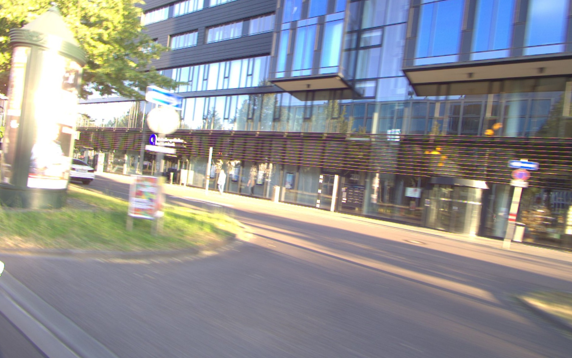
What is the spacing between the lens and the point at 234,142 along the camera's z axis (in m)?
25.6

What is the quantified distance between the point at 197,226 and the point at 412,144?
14287 mm

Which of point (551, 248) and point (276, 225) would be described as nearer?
point (276, 225)

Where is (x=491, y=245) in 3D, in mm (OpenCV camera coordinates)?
(8812, 2734, 12911)

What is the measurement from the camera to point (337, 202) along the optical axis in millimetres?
20138

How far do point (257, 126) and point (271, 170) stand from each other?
3662 mm

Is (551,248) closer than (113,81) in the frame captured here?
No

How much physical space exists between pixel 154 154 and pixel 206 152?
6.10 meters

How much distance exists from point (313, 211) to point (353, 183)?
4.38 m

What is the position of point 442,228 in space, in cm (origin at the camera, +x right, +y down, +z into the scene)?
(840, 253, 1620)

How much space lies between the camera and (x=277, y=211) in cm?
1645

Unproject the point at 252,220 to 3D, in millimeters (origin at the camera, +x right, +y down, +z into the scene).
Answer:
(-1378, 1614, 12451)

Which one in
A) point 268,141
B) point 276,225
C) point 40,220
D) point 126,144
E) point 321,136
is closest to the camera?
point 40,220

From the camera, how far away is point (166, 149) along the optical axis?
29478mm

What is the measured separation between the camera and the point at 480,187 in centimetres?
1546

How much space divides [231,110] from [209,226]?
19223mm

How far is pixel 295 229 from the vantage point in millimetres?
11249

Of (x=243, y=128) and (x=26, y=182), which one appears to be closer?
(x=26, y=182)

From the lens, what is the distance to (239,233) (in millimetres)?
8312

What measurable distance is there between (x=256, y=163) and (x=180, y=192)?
20.0 ft

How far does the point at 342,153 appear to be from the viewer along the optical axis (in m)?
23.4

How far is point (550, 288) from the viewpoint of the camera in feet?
23.1

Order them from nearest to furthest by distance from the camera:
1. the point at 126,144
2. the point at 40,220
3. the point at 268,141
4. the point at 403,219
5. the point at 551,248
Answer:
1. the point at 40,220
2. the point at 551,248
3. the point at 403,219
4. the point at 268,141
5. the point at 126,144
